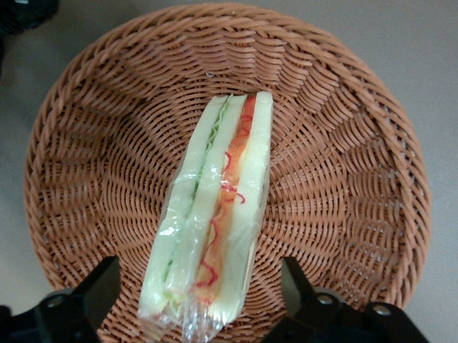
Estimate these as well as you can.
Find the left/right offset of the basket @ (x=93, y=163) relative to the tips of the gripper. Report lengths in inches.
It's 4.3 inches left.

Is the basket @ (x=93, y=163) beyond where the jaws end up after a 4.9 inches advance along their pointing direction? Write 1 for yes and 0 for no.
0

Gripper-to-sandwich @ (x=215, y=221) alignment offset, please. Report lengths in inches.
The move is 0.2 inches right and 1.2 inches up.

